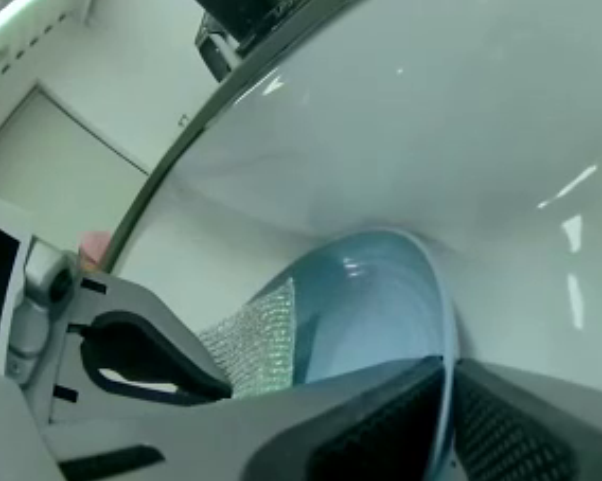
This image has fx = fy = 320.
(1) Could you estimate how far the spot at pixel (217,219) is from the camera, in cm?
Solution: ~30.7 centimeters
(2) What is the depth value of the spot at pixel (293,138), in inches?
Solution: ~7.7 inches
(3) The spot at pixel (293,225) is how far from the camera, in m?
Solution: ~0.259 meters
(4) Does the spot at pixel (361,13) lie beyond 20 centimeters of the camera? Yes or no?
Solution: no
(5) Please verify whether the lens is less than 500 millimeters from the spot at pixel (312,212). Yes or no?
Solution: yes
